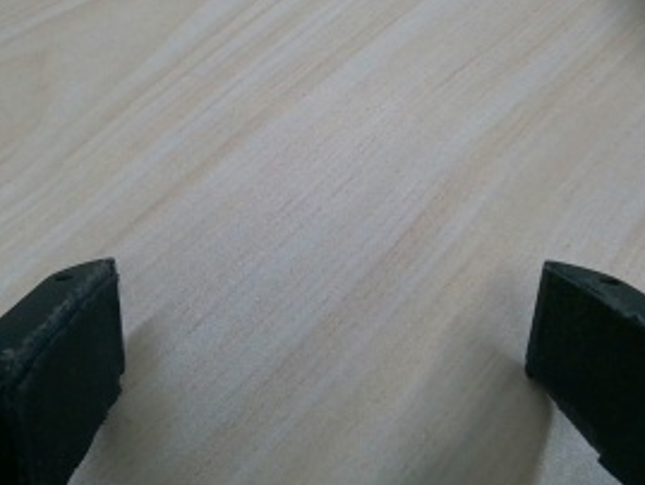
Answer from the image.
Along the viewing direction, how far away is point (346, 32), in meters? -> 0.154 meters from the camera.
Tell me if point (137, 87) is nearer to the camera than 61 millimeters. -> No
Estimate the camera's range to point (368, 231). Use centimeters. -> 12.2 centimeters from the camera.
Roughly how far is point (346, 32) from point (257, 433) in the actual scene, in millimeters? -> My estimate is 114 millimeters.
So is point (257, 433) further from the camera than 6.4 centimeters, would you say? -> Yes
